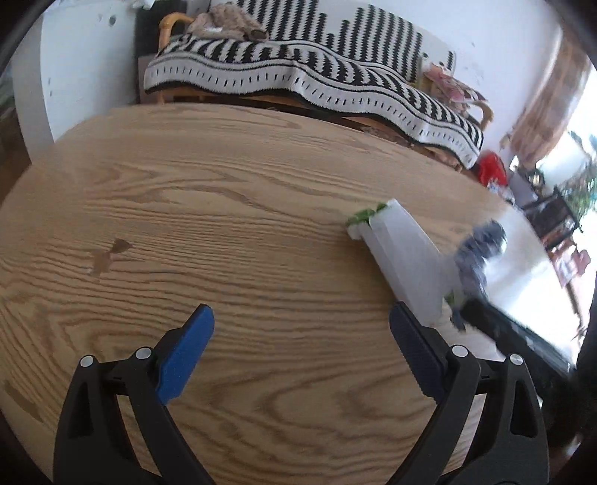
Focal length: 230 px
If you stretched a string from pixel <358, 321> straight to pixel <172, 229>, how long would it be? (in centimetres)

15.8

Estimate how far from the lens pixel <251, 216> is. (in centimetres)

18.8

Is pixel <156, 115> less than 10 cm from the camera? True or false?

false

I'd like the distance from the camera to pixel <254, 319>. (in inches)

5.5

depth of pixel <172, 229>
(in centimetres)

16.2

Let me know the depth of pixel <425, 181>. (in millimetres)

309

